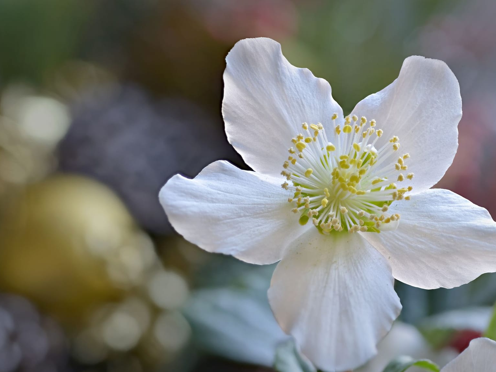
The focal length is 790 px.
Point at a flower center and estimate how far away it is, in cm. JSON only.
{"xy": [346, 177], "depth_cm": 16.2}
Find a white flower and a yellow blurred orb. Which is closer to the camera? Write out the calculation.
White flower: pixel (337, 198), depth ≈ 16.1 cm
Yellow blurred orb: pixel (69, 247), depth ≈ 25.9 cm
Depths: 16.1 < 25.9
Closer: white flower
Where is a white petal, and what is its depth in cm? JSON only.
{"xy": [444, 241], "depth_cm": 14.9}
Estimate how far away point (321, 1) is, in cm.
36.4
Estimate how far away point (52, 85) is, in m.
0.341
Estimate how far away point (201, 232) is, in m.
0.145
